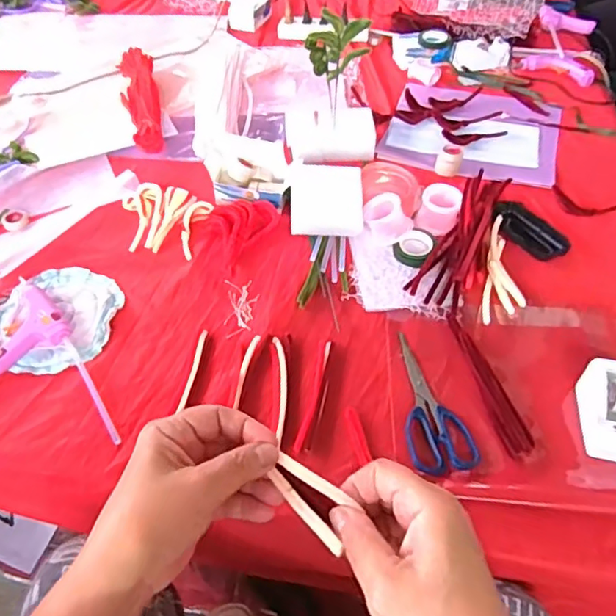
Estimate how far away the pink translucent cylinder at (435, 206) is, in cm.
79.1
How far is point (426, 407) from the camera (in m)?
0.624
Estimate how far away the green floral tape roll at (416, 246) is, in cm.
76.9
